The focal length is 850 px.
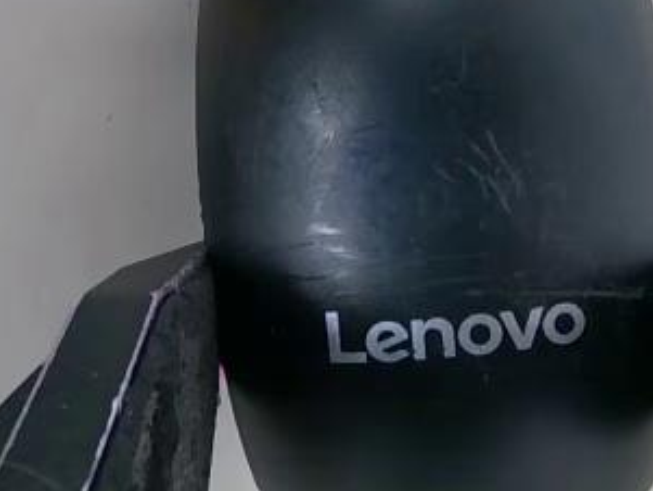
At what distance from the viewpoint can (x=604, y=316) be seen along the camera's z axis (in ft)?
0.275

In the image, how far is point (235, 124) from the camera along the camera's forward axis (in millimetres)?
94

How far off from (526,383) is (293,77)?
0.040 m

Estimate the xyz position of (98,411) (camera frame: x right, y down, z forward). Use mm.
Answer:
(-16, 12, 62)

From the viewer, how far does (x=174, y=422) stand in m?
0.076

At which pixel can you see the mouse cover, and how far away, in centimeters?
[441,133], 8.6 centimeters

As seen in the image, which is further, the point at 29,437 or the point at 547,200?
the point at 547,200

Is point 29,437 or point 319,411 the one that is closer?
point 29,437

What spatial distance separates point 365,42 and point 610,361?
4.1cm

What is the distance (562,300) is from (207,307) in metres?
0.037

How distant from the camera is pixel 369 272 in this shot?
0.084 m

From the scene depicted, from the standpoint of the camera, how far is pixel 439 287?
8.2cm

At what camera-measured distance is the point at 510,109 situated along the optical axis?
86 millimetres

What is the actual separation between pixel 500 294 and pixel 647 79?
3.3cm

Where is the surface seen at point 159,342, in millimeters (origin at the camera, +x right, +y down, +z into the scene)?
(-14, 8, 73)

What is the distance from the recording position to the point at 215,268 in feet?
0.309

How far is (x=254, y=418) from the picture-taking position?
0.094m

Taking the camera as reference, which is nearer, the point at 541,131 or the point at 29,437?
the point at 29,437
